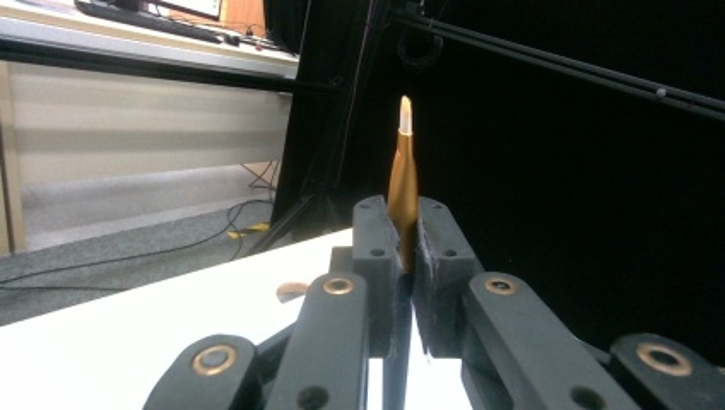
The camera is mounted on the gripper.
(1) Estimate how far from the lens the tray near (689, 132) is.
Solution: No tray in view, so I can't say.
